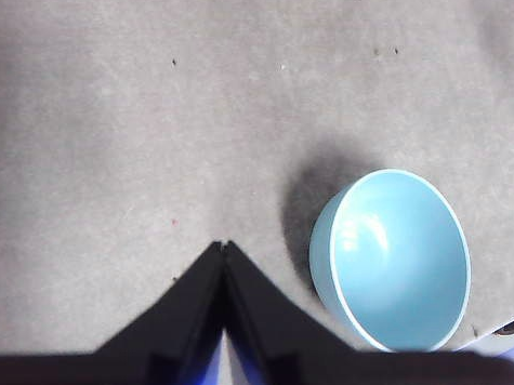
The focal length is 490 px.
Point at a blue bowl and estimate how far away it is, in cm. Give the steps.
Location: (393, 259)
Edges: (308, 260), (469, 260)
Span in the image = 469 − 308 = 161 px
Physical span ≈ 11.5 cm
Depth = focal length × physical span / span in the image = 490 × 11.5 / 161 = 35.0 cm
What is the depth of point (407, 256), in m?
0.37
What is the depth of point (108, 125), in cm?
30.9
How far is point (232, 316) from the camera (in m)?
0.11
